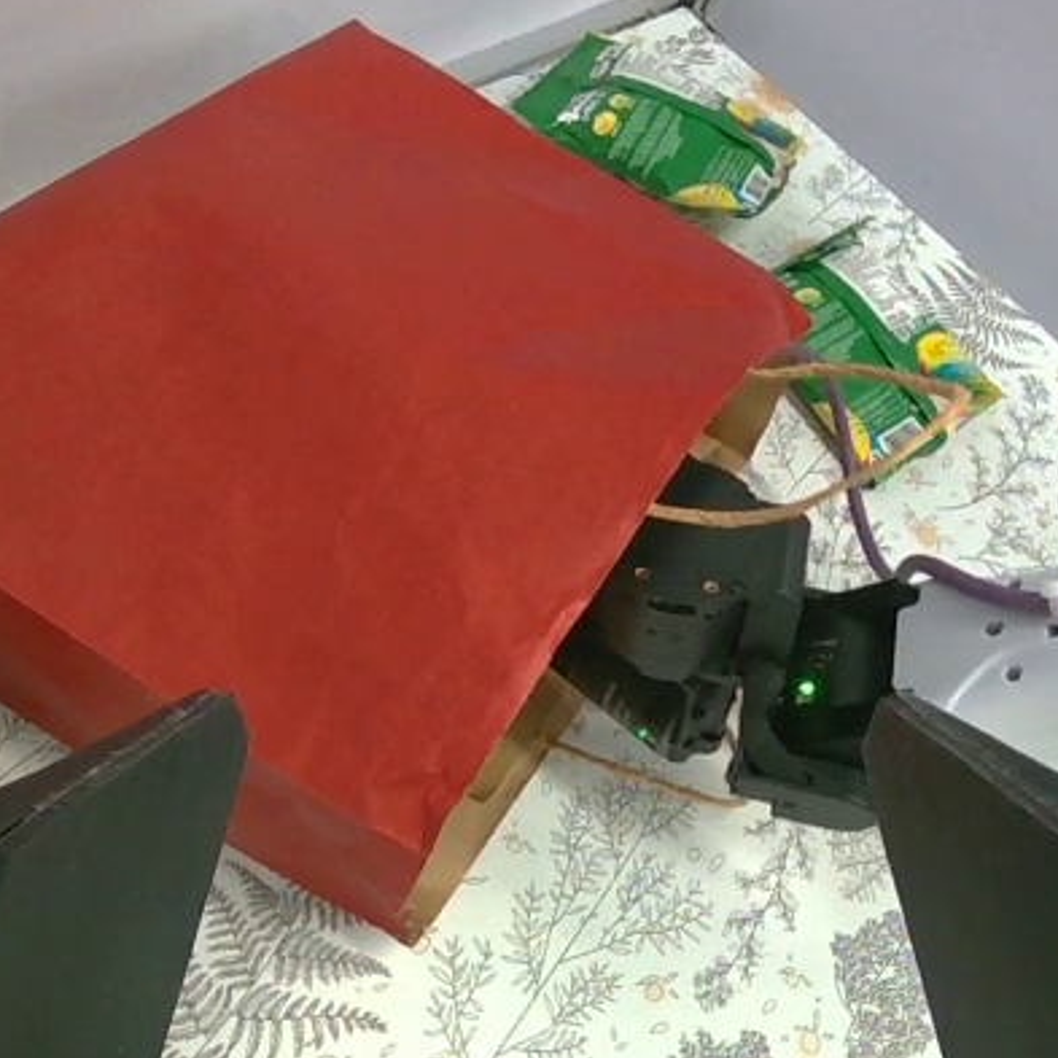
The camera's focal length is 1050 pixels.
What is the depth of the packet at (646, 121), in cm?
67.2
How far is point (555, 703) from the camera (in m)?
0.48
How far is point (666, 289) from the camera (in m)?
0.41
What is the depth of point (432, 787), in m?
0.28
